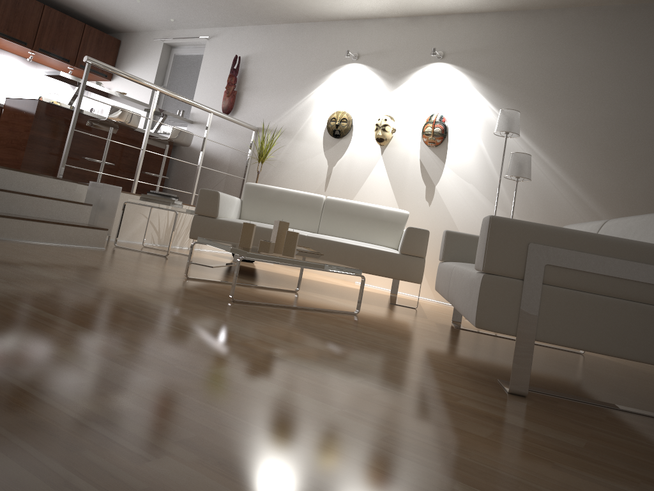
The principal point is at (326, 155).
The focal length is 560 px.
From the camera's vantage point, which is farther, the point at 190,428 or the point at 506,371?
the point at 506,371

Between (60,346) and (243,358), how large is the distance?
499 millimetres

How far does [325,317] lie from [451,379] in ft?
3.25

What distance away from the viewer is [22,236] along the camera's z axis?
3.59 m

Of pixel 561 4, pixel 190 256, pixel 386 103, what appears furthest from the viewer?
pixel 386 103

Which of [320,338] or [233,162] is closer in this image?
[320,338]

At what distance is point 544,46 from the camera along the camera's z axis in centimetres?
507

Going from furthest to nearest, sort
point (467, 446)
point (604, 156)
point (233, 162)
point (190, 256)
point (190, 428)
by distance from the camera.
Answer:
point (233, 162) → point (604, 156) → point (190, 256) → point (467, 446) → point (190, 428)

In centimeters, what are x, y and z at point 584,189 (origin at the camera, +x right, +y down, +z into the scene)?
(213, 28, 464)

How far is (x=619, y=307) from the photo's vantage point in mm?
1858

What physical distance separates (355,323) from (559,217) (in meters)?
2.64

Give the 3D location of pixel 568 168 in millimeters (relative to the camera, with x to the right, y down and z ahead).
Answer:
(2044, 106, 4741)

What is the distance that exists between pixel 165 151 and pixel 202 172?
56cm

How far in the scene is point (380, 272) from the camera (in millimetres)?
4029

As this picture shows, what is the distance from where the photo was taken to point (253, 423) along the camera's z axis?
3.72 feet

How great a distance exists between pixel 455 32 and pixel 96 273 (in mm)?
4107

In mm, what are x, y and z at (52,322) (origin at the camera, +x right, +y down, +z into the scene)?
(-809, 490, 1646)

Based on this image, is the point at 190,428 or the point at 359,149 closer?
the point at 190,428

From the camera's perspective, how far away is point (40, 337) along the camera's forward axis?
1.47m

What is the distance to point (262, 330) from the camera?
2.13m

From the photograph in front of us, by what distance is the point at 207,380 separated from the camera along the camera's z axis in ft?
4.50

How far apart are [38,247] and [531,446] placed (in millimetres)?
3120

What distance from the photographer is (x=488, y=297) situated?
1909mm
